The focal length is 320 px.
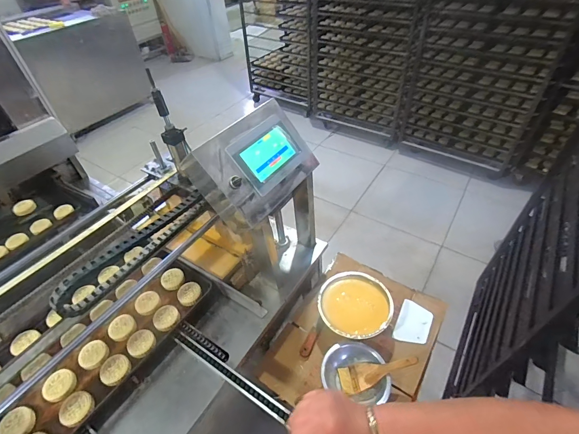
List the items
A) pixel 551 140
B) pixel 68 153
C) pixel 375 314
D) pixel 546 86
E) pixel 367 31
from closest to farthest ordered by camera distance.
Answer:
pixel 375 314
pixel 68 153
pixel 546 86
pixel 551 140
pixel 367 31

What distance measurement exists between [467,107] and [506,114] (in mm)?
250

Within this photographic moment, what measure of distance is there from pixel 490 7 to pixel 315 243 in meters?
1.953

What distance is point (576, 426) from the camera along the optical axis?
312mm

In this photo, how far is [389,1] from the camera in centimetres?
228.3

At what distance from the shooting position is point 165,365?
0.867 metres

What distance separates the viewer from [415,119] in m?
2.506

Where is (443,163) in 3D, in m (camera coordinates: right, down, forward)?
(1.300, -0.453, 2.665)

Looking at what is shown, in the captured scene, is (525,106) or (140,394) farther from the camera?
(525,106)

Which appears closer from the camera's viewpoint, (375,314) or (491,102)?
(375,314)

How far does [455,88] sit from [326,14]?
1.161 meters

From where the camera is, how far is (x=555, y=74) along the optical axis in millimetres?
1870

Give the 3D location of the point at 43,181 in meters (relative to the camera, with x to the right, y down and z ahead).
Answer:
(-1.096, -0.157, 1.403)

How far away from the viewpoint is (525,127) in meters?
2.107

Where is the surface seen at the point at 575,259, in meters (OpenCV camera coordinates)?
(0.611, 0.091, 0.673)

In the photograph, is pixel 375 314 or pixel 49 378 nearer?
pixel 49 378

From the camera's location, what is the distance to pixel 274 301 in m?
1.036

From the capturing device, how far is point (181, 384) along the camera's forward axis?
32.57 inches

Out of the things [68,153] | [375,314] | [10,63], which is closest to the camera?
[375,314]

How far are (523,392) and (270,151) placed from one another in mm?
1498

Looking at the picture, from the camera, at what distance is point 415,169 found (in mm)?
2591

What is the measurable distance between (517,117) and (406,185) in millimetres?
840

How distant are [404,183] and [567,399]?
1626mm
